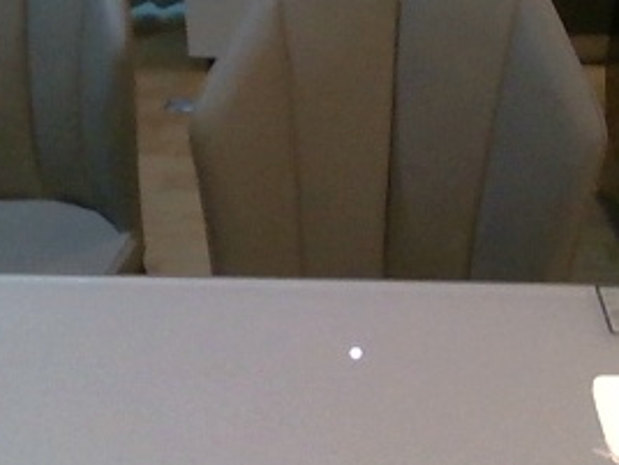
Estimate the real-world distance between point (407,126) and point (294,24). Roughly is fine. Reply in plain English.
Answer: Straight-line distance, point (407,126) to point (294,24): 17 centimeters.
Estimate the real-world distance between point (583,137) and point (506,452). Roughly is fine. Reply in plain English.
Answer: Straight-line distance, point (583,137) to point (506,452): 45 centimeters.
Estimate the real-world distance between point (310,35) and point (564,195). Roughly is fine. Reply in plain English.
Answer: Straight-line distance, point (310,35) to point (564,195): 33 centimeters.
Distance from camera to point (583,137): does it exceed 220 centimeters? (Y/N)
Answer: N.
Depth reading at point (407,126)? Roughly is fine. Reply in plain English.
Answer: In this image, the depth of point (407,126) is roughly 106 centimeters.
